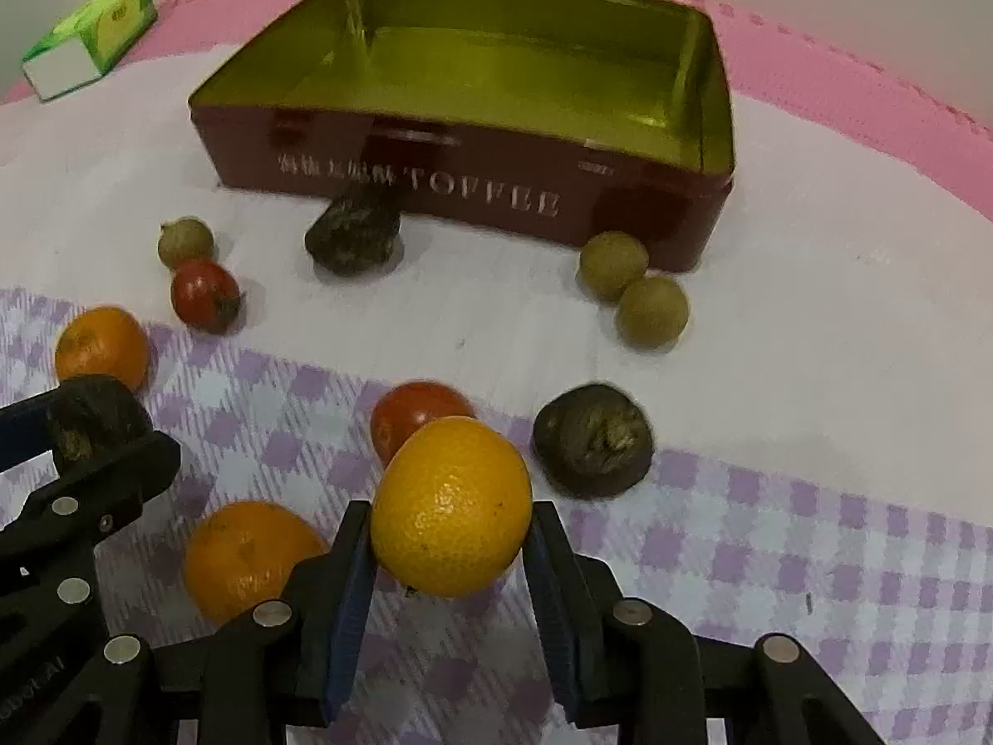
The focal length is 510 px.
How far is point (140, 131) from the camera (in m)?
0.271
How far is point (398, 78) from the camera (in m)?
0.261
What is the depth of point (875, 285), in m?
0.179
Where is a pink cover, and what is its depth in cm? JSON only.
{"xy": [814, 81], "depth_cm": 25.5}
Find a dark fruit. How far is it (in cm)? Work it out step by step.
Position in the image: (592, 441)
Edge pixels: (564, 393), (624, 491)
Size in pixels = √((624 - 564)² + (491 - 393)²) = 115 px
True size ≈ 3.4 cm
Distance = focal length · true size / size in pixels = 510 · 3.4 / 115 = 15.1 cm
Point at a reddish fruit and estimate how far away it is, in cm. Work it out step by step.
Position in the image: (408, 407)
Edge pixels: (370, 437), (455, 390)
Size in pixels = √((455 - 370)² + (437 - 390)²) = 97 px
True size ≈ 2.8 cm
Distance = focal length · true size / size in pixels = 510 · 2.8 / 97 = 14.7 cm
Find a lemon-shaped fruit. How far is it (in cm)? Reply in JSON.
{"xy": [449, 520], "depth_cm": 9.9}
